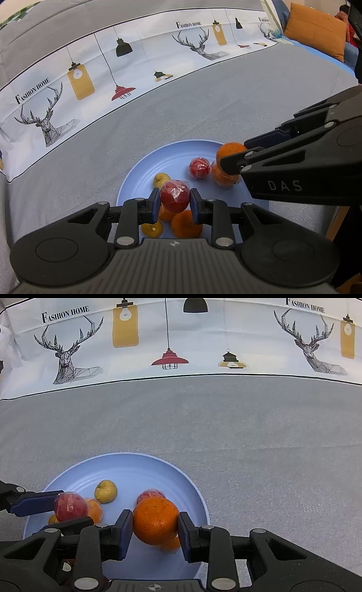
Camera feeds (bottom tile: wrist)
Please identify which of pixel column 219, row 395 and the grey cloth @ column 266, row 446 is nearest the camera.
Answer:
the grey cloth @ column 266, row 446
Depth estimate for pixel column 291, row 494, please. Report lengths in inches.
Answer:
10.3 inches
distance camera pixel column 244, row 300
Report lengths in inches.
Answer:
18.9 inches
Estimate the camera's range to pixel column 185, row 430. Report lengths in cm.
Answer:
34.7 centimetres
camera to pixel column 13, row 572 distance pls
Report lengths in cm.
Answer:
4.7 centimetres
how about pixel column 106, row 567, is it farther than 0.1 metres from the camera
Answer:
yes
